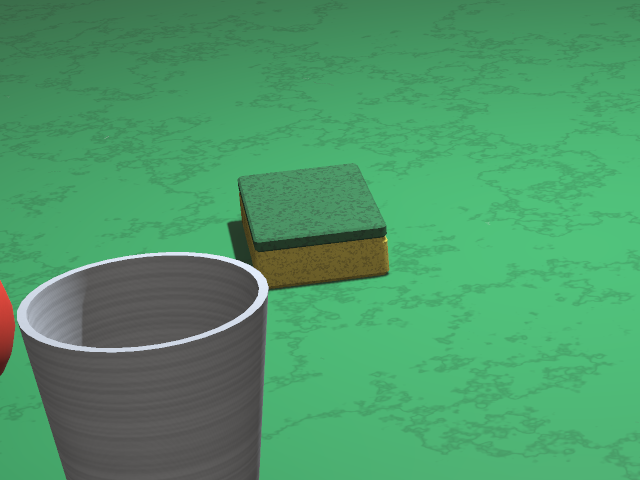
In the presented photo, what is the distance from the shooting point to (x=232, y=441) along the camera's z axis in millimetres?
549

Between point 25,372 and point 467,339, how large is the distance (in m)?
0.18

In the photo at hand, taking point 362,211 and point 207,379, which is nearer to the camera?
point 207,379

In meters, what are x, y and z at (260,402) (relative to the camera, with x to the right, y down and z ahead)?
(-0.019, 0.052, 0.562)

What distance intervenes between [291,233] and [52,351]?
0.858ft

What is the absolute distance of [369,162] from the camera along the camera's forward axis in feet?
3.08

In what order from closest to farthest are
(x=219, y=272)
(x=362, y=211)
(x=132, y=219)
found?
(x=219, y=272) < (x=362, y=211) < (x=132, y=219)

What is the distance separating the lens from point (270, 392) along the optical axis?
0.69 m

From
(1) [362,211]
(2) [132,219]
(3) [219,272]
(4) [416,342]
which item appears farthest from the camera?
(2) [132,219]

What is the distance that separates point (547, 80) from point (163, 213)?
283 mm

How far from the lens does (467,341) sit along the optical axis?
0.72 meters

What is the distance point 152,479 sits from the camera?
0.54 meters

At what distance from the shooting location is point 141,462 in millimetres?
539

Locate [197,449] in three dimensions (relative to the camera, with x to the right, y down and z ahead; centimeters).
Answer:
(-3.8, 6.4, 54.1)

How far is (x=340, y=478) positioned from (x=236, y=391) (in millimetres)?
91

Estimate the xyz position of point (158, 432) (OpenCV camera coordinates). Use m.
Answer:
(-0.049, 0.058, 0.534)

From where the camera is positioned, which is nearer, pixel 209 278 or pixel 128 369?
pixel 128 369

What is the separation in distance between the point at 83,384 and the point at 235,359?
0.05 m

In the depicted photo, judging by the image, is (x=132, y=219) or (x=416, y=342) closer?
(x=416, y=342)

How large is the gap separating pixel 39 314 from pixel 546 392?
20.6 cm

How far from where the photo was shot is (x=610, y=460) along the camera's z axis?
616mm

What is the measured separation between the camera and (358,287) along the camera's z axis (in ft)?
2.56

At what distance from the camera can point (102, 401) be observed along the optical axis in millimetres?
530
